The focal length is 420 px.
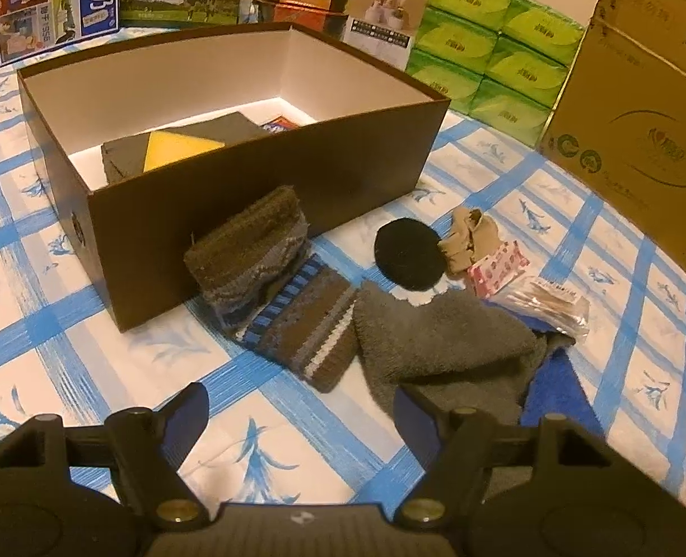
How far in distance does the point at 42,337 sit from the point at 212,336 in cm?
12.5

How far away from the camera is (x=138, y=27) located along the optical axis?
0.70 meters

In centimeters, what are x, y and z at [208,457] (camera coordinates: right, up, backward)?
(-7.7, -10.5, -21.9)

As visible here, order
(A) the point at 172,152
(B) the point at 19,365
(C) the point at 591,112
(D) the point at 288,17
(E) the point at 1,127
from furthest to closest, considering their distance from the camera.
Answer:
(D) the point at 288,17 > (C) the point at 591,112 > (E) the point at 1,127 > (A) the point at 172,152 > (B) the point at 19,365

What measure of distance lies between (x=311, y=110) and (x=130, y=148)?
0.791ft

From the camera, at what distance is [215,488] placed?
0.681 ft

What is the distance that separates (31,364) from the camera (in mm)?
218

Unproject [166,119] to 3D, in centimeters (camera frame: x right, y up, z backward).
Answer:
(-20.1, 18.7, -43.0)

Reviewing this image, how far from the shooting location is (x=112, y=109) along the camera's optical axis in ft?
1.20

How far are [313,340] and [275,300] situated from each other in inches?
1.58

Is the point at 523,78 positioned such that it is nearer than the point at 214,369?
No

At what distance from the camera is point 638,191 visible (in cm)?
55.5

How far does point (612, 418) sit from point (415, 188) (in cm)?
32.0

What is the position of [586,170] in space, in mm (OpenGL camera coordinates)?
(421, 185, -612)

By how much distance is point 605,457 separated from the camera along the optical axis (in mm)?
70

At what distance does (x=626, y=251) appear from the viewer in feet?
1.69

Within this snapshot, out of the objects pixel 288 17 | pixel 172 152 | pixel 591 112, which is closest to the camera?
pixel 172 152

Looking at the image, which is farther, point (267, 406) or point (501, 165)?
point (501, 165)

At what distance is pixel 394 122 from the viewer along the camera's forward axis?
1.094 ft

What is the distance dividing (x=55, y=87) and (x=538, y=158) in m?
0.67

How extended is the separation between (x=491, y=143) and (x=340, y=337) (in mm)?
480

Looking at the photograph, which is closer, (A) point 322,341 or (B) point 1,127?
(A) point 322,341

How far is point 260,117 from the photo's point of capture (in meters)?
0.49
